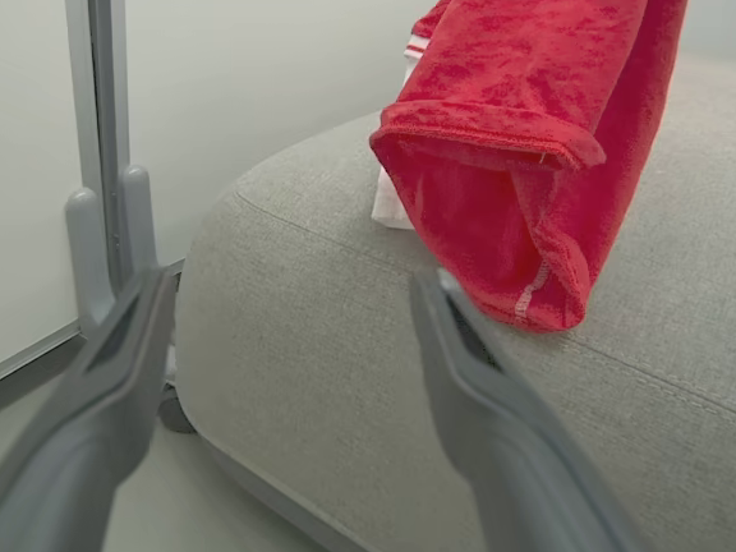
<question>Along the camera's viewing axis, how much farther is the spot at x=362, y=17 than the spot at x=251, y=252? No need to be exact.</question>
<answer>55 centimetres.</answer>
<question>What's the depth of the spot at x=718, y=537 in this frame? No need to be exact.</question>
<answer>32 centimetres.</answer>
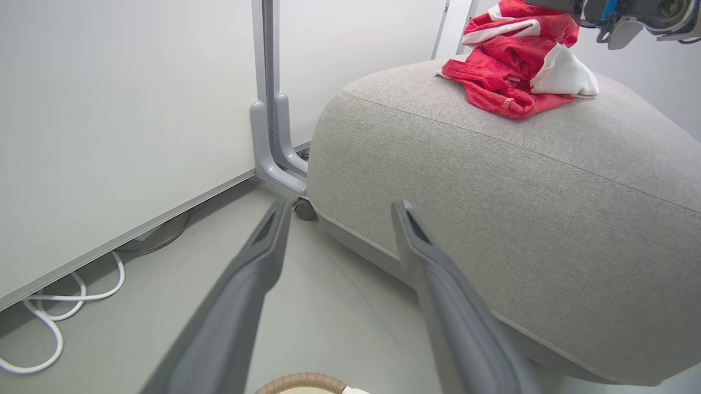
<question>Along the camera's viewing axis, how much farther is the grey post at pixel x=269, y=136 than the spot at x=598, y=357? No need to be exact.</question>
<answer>39 centimetres.</answer>
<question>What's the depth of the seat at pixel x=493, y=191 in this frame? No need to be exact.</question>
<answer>30 centimetres.</answer>
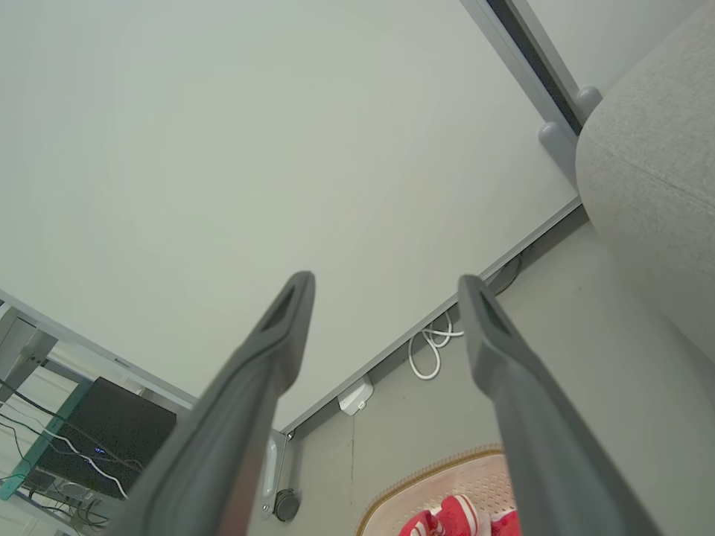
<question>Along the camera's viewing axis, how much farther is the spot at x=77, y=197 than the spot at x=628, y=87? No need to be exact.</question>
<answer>33 centimetres.</answer>
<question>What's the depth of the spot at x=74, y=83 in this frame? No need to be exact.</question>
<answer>56 centimetres.</answer>
